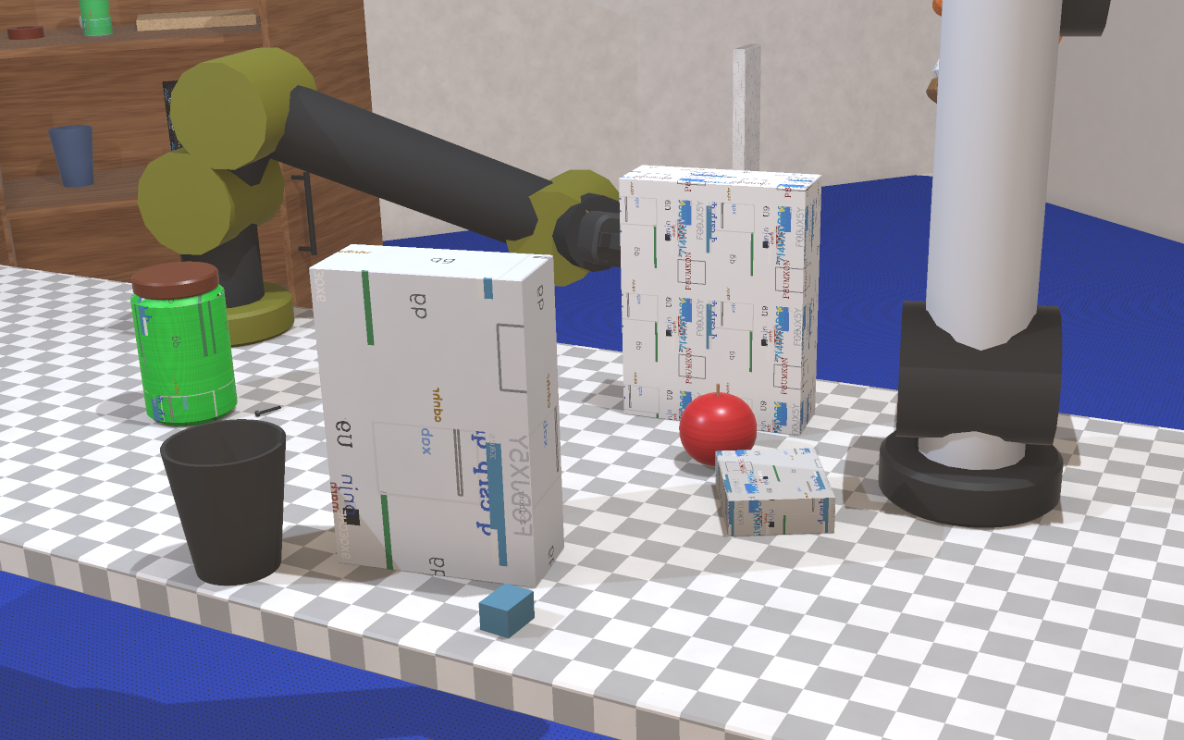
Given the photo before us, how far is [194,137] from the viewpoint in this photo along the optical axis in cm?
138.3

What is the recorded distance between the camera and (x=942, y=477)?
1.020 metres

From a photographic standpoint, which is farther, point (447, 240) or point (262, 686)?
point (447, 240)

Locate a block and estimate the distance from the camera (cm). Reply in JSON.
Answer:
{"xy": [506, 610], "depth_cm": 88.6}

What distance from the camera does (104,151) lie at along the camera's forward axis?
2.948 m

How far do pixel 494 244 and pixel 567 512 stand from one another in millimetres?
3645

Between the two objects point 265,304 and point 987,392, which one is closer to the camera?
point 987,392

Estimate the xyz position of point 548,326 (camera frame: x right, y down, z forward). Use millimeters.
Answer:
(-29, -29, 938)

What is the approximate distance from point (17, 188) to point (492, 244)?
202.3cm

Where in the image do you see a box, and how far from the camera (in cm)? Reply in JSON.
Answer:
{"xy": [774, 492], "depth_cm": 101.7}

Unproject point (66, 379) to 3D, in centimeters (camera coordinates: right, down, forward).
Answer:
(-51.2, 0.9, 137.6)

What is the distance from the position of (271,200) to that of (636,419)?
500 millimetres

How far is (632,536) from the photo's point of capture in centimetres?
102.2

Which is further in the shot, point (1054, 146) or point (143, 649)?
point (1054, 146)

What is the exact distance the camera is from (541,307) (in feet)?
3.019

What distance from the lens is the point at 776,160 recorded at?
5.230 m

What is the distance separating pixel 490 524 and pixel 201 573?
20.7cm

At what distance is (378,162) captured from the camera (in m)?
1.434

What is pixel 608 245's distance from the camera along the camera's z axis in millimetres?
1399
